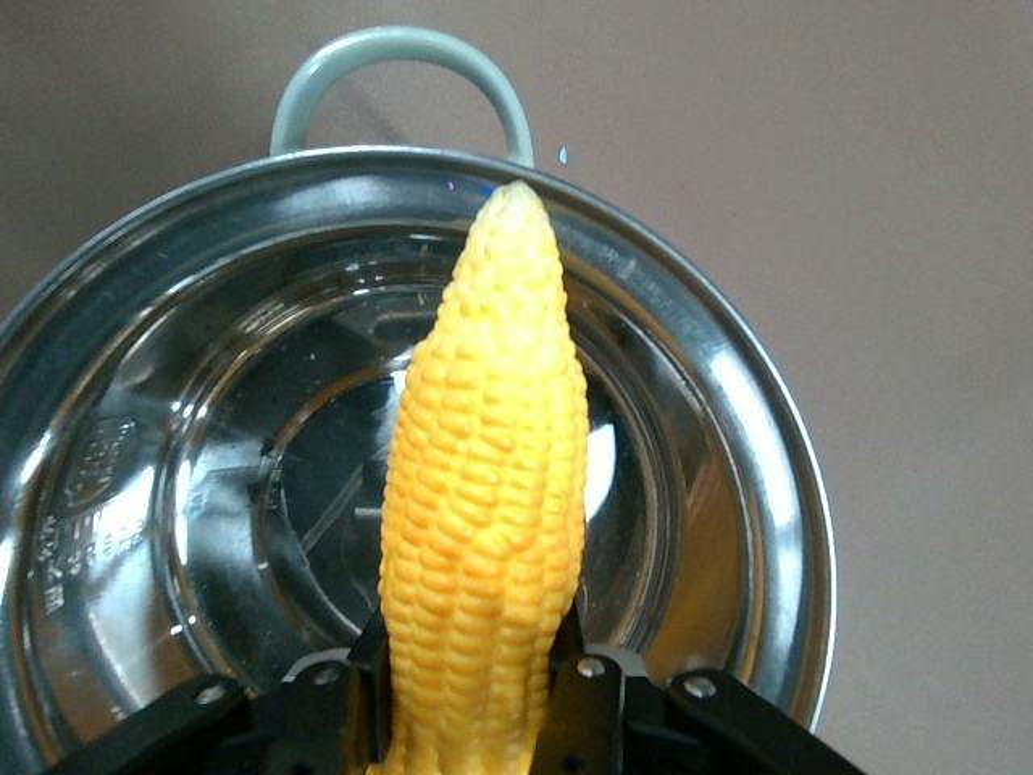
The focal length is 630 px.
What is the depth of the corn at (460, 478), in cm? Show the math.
Physical span ≈ 4.1 cm
Edges: (387, 475), (585, 485)
Span in pixels = √((585 − 387)² + (485 − 475)²) = 198 px
Depth = focal length × physical span ÷ span in pixels = 630 × 4.1 ÷ 198 = 13.0 cm
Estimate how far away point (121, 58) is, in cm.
27.7
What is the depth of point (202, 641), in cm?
21.3
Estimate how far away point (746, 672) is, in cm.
17.9
